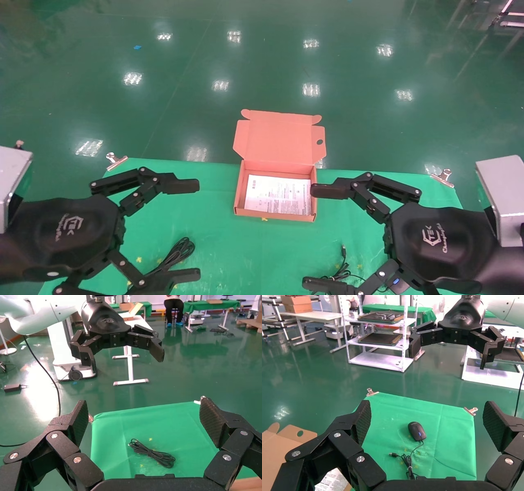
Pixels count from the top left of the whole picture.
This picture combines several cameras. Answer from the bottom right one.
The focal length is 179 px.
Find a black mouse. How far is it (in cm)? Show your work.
Location: (417, 430)
Endpoints: (412, 422), (421, 440)
Apparent span = √((421 − 412)² + (440 − 422)²) = 20 px
Physical span ≈ 8.3 cm
Distance from the camera = focal length × physical span ÷ apparent span = 179 × 8.3 ÷ 20 = 74.3 cm
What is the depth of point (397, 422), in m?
0.801
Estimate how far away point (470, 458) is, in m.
0.660
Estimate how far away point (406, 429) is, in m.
0.764
